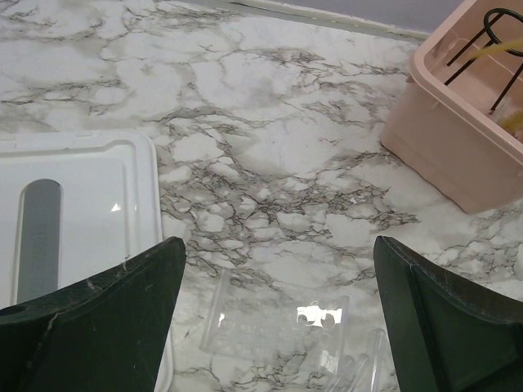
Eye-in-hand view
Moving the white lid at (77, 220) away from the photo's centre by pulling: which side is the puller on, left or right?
Left.
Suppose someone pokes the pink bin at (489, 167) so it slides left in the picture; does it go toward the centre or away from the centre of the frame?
Toward the centre.
